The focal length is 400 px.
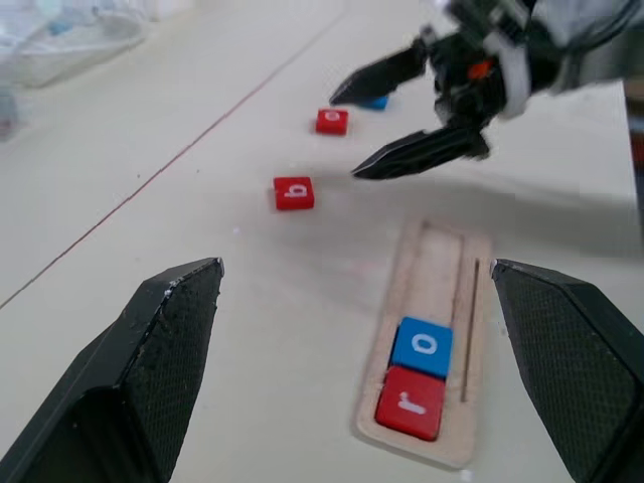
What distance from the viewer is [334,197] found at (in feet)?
1.036

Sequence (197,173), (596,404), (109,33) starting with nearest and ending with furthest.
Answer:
(596,404) → (197,173) → (109,33)

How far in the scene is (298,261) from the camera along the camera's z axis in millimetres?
272

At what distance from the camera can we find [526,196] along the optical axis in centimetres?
32.6

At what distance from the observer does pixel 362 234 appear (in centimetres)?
29.0

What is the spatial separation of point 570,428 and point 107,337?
8.2 cm

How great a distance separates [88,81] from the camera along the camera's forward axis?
43.3 centimetres

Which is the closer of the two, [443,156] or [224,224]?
[443,156]

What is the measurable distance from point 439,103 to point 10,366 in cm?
30.3

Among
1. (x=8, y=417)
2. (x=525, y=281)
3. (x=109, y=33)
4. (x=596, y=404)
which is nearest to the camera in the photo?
(x=596, y=404)

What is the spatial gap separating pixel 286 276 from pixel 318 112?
192 mm

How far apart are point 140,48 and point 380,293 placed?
0.449 metres

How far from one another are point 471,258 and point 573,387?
216 millimetres

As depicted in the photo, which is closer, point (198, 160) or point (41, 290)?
point (41, 290)

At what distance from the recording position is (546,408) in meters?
0.078

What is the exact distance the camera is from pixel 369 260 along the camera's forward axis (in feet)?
0.900

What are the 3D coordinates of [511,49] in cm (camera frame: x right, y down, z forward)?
(11.1, -11.4, 23.1)

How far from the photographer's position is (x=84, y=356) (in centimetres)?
6.2

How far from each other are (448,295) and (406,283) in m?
0.028

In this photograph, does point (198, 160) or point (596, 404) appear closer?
point (596, 404)

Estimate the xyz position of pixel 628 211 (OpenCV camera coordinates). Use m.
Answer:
(0.250, -0.026, 0.320)

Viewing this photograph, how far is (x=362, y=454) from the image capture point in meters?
0.193

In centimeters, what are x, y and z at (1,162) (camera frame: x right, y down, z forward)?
(-27.3, -6.9, 33.3)
